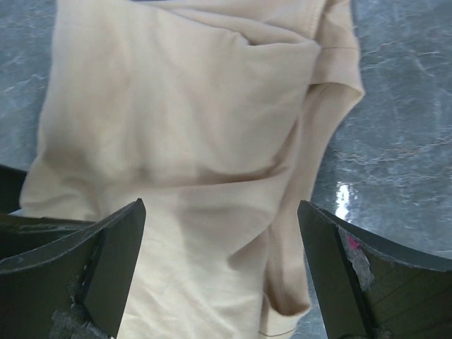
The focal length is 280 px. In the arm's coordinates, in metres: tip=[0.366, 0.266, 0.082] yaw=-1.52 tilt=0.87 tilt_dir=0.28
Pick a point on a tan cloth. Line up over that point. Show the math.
Tan cloth: pixel (201, 109)
Spot straight below the gripper: (232, 201)
Offset right in the picture ≈ -0.021 m
Offset up in the picture ≈ 0.060 m
Picture right, in the arm's axes = (cos(yaw), sin(yaw)) = (cos(-1.52), sin(-1.52)) = (0.051, -0.999)
Picture up, in the arm's axes = (-sin(yaw), cos(yaw)) = (0.999, 0.051)
Move = offset right * picture right + offset up * picture up = -0.021 * (0.051, -0.999) + 0.060 * (0.999, 0.051) = (0.059, 0.024) m
Target = tip + move = (0.366, 0.266) + (0.059, 0.024) = (0.425, 0.290) m
Distance to move = sqrt(0.059^2 + 0.024^2) = 0.064 m
Lined up before moving (within 0.02 m)? 0.064 >= 0.02, so no
